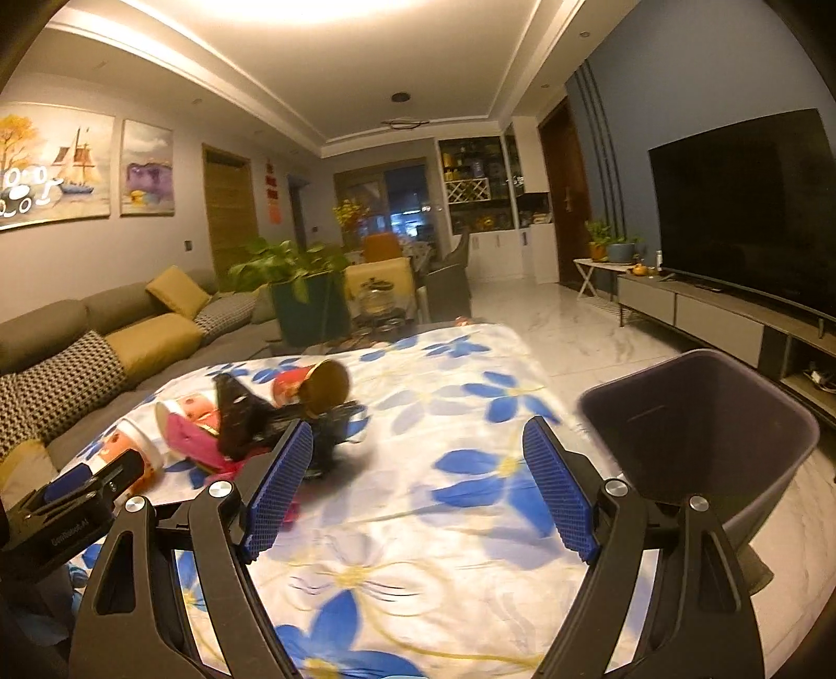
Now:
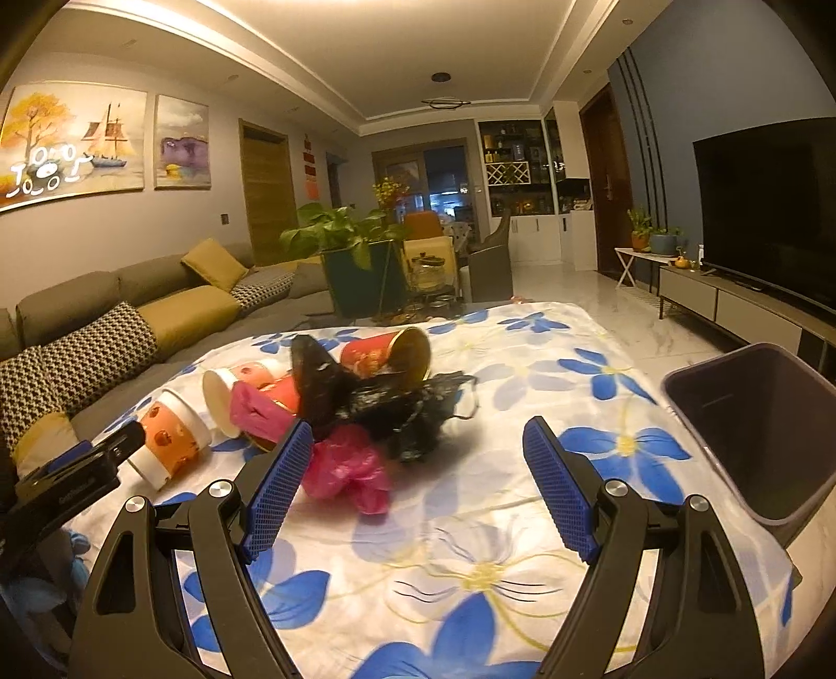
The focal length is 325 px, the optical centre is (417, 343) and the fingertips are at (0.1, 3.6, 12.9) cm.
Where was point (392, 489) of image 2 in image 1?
[299, 502]
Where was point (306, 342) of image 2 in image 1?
[225, 379]
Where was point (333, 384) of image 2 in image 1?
[248, 414]
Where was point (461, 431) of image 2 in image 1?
[358, 453]
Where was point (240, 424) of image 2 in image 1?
[176, 448]
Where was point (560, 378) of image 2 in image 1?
[460, 403]
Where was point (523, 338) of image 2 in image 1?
[438, 364]
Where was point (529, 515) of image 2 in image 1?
[398, 527]
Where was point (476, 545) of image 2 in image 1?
[353, 550]
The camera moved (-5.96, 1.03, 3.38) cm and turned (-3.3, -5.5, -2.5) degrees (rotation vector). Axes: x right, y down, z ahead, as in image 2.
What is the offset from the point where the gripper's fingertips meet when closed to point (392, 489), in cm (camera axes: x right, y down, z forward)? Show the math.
Same point in image 1: (299, 502)
Lens distortion: too large to triangulate
Depth ≈ 20.1 cm
Right of the camera ≈ -1.7 cm
Down from the camera ≈ 9.7 cm
Offset = (right, down, depth) - fingertips = (-1.7, 9.7, 20.1) - (0.1, 3.6, 12.9) = (-1.8, 6.1, 7.2) cm
Between the fingers? no
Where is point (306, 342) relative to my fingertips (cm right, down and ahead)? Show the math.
Same point in image 1: (225, 379)
Lens distortion: too large to triangulate
Depth ≈ 21.6 cm
Right of the camera ≈ -7.7 cm
Down from the camera ≈ -0.1 cm
Offset = (right, down, depth) - fingertips = (-7.7, -0.1, 21.6) - (0.1, 3.6, 12.9) = (-7.8, -3.7, 8.7) cm
Between the fingers? no
